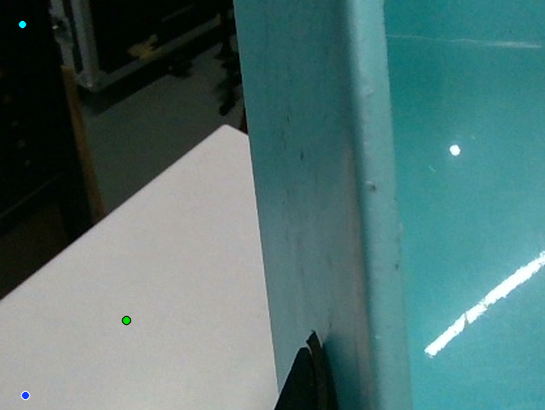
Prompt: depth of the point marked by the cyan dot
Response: The point marked by the cyan dot is at a depth of 69.0 cm.

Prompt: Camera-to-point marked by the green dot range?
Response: From the viewpoint of this photo, the point marked by the green dot is 44.8 cm away.

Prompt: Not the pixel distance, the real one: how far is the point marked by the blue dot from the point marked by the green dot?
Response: The straight-line distance between the point marked by the blue dot and the point marked by the green dot is 9.6 cm.

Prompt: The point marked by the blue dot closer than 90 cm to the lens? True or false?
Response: True.

